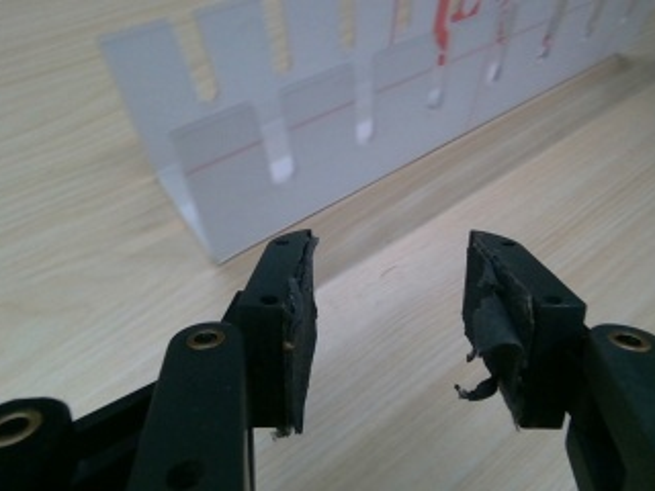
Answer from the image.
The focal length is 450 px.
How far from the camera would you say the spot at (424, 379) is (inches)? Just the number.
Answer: 6.0
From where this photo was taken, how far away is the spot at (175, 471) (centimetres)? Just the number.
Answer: 4.9
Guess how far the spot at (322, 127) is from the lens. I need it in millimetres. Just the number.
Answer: 160
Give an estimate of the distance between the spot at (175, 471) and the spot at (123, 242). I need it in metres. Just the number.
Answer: 0.158
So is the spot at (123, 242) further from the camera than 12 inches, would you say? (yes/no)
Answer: No
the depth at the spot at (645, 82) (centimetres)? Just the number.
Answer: 25.9
